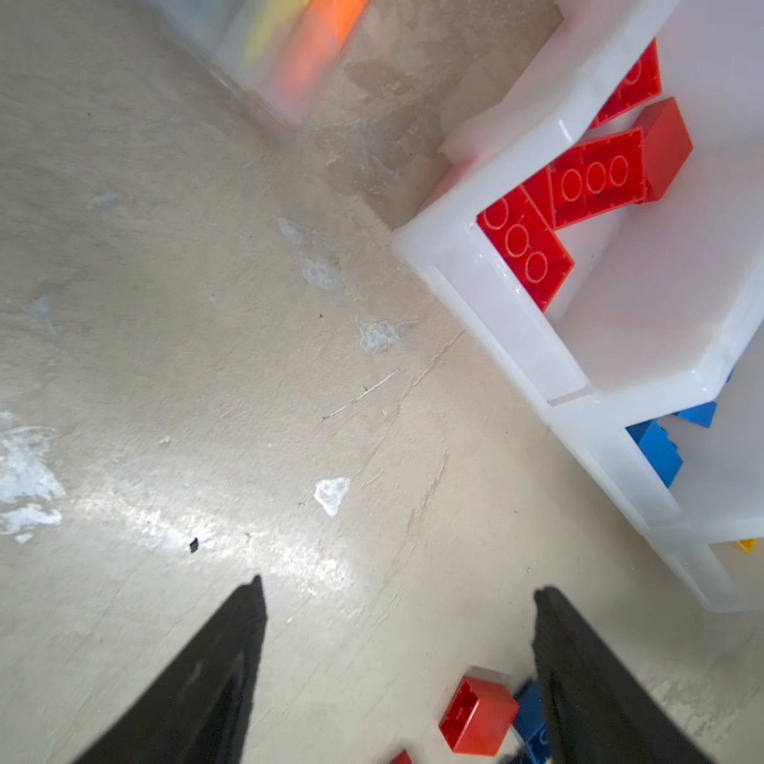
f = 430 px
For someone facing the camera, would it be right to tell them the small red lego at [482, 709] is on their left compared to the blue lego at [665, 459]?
no
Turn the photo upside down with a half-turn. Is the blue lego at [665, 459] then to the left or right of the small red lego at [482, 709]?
left
